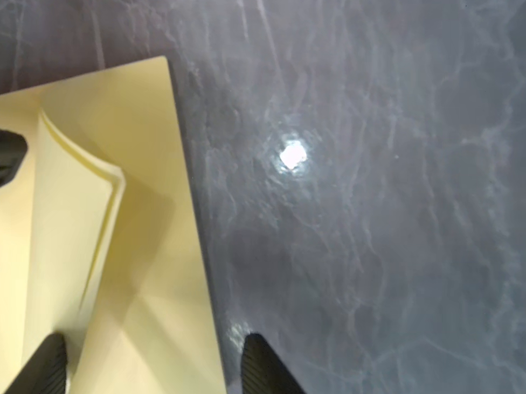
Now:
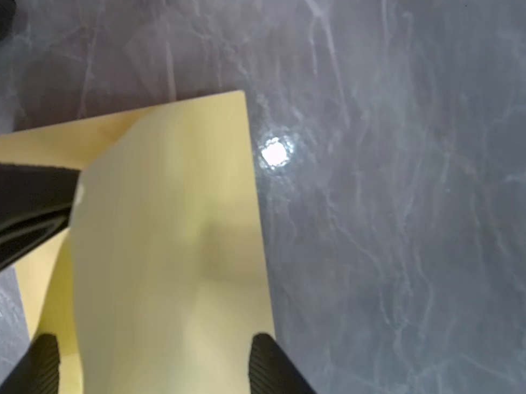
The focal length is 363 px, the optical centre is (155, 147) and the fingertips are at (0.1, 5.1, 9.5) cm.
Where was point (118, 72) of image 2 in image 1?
[47, 46]
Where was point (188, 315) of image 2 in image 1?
[122, 296]
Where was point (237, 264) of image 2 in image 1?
[170, 240]
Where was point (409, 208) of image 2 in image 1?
[354, 177]
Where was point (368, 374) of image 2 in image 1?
[321, 359]
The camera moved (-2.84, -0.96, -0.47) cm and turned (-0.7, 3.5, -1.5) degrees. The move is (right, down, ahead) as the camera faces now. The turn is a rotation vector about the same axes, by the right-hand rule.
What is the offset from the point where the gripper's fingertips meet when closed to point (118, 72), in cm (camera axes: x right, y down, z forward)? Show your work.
In image 1: (47, 46)
Lens distortion: small
Without the rotation = (47, 46) rotated by (0.7, -3.5, 1.5) degrees = (25, 36)
Parallax in x = 25 − 118 = -93 px
Pixels from centre = 25 − 155 = -130 px
Depth = (focal length × move right − pixels from centre × move ahead) / parallax = (363 × (-2.84) − (-130) × (-0.47)) / (-93) = (-1030.92 − 61.1) / (-93) = -1092.02 / (-93) = 11.7 cm
Right of the camera ≈ -1.2 cm
Down from the camera ≈ -2.2 cm
From the fingertips = (right, down, depth) − fingertips = (-1.2, -2.2, 11.7) − (0.1, 5.1, 9.5) = (-1.3, -7.3, 2.2) cm
Between the fingers? no
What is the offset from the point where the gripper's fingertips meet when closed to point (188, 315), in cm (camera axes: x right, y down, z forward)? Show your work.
In image 1: (122, 296)
Lens distortion: small
Without the rotation = (122, 296) rotated by (0.7, -3.5, 1.5) degrees = (96, 291)
Parallax in x = 96 − 188 = -92 px
Pixels from centre = 96 − 155 = -59 px
Depth = (focal length × move right − pixels from centre × move ahead) / parallax = (363 × (-2.84) − (-59) × (-0.47)) / (-92) = (-1030.92 − 27.73) / (-92) = -1058.65 / (-92) = 11.5 cm
Right of the camera ≈ 1.1 cm
Down from the camera ≈ 5.0 cm
From the fingertips = (right, down, depth) − fingertips = (1.1, 5.0, 11.5) − (0.1, 5.1, 9.5) = (1.0, -0.1, 2.0) cm
Between the fingers? no
